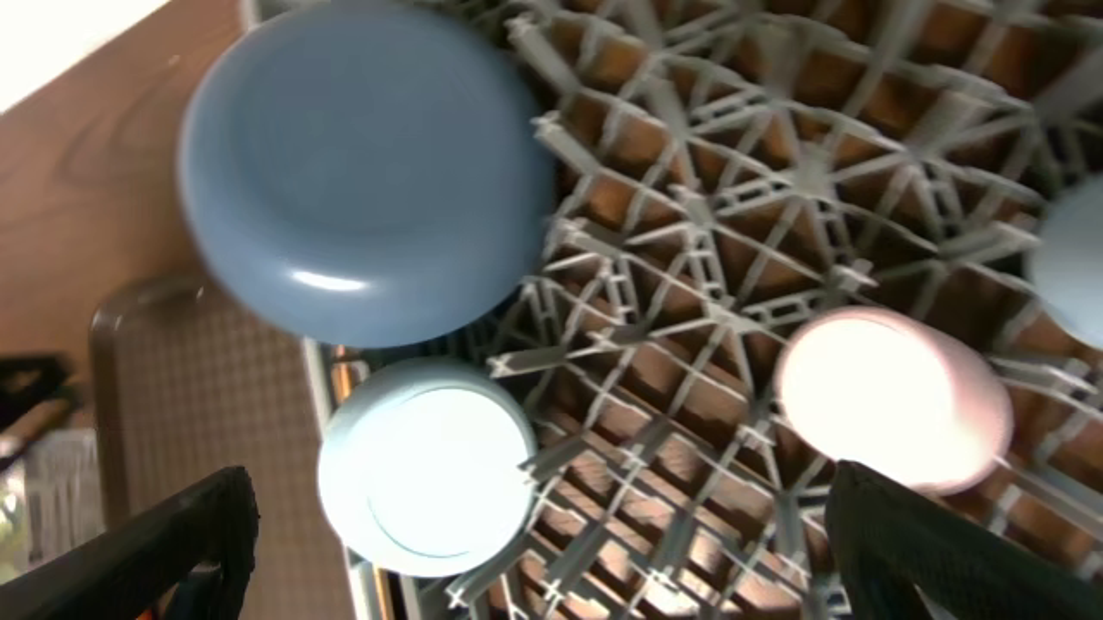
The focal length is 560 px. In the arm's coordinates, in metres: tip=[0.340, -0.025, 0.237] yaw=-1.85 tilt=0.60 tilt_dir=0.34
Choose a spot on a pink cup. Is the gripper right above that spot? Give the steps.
Pink cup: pixel (890, 393)
Going straight down, the gripper lands at: (703, 388)
Offset right in the picture: about 0.075 m
Offset up in the picture: about 0.010 m
Picture right, in the arm's axes = (cos(yaw), sin(yaw)) = (cos(-1.85), sin(-1.85)) = (-0.276, -0.961)
Picture up, in the arm's axes = (-sin(yaw), cos(yaw)) = (0.961, -0.276)
Move = offset right * picture right + offset up * picture up = 0.075 * (-0.276, -0.961) + 0.010 * (0.961, -0.276) = (-0.011, -0.075) m
Target = tip + move = (0.340, -0.025) + (-0.011, -0.075) = (0.329, -0.100) m
Length of the move = sqrt((-0.011)^2 + (-0.075)^2) = 0.076 m
Lined up (within 0.02 m)? 0.076 >= 0.02, so no
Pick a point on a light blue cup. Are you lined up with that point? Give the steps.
Light blue cup: pixel (369, 169)
Going straight down, the gripper lands at: (703, 388)
Offset right in the picture: about -0.139 m
Offset up in the picture: about 0.107 m
Picture right, in the arm's axes = (cos(yaw), sin(yaw)) = (cos(-1.85), sin(-1.85)) = (-0.276, -0.961)
Picture up, in the arm's axes = (-sin(yaw), cos(yaw)) = (0.961, -0.276)
Move = offset right * picture right + offset up * picture up = -0.139 * (-0.276, -0.961) + 0.107 * (0.961, -0.276) = (0.141, 0.104) m
Target = tip + move = (0.340, -0.025) + (0.141, 0.104) = (0.481, 0.079) m
Length of the move = sqrt(0.141^2 + 0.104^2) = 0.175 m
Lined up (within 0.02 m)? 0.175 >= 0.02, so no
